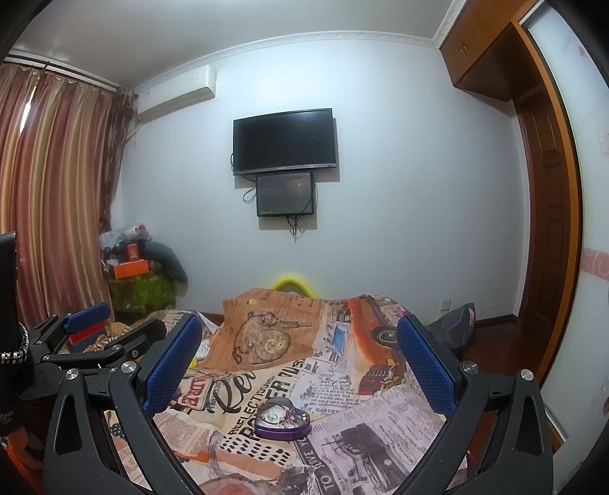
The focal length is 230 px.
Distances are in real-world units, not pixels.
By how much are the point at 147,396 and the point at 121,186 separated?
2577mm

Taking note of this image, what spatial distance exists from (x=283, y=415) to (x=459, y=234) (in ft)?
5.625

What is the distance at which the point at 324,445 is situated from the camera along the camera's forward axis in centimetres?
29.9

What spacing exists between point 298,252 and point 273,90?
127.5 cm

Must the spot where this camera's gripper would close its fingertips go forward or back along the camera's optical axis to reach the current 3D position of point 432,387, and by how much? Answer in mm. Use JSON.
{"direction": "back", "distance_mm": 53}

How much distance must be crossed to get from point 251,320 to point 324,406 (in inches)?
19.31

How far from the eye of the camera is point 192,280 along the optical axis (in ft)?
6.027

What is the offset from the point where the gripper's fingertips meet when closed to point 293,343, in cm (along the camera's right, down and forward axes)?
(-1.2, 27.2, 62.4)

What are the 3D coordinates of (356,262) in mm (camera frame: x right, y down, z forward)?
(422, 73, 1617)

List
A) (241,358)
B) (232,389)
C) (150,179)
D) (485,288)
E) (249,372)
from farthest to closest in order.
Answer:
(150,179)
(485,288)
(241,358)
(249,372)
(232,389)

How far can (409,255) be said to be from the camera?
155.0 cm

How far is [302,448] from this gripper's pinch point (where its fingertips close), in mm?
342

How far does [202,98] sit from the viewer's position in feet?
5.203

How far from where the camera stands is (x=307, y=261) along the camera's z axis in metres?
1.670

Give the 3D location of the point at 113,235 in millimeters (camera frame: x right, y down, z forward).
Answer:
(-1602, -146, 1600)

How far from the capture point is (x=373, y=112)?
142.9 centimetres

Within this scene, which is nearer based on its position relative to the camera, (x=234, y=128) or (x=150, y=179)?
(x=234, y=128)

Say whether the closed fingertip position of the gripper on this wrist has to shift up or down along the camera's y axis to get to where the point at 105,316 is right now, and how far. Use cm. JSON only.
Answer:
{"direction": "down", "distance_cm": 3.1}

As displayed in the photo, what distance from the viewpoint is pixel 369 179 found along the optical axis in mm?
1516

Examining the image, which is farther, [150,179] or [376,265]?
[150,179]

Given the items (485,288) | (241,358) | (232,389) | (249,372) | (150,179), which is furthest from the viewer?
(150,179)

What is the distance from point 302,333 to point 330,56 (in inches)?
77.37

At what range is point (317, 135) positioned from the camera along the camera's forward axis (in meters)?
1.455

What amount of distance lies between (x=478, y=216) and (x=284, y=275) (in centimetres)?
159.1

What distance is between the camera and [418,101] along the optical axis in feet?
4.422

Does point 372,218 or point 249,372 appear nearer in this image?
point 249,372

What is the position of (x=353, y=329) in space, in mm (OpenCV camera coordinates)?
(220, 301, 856)
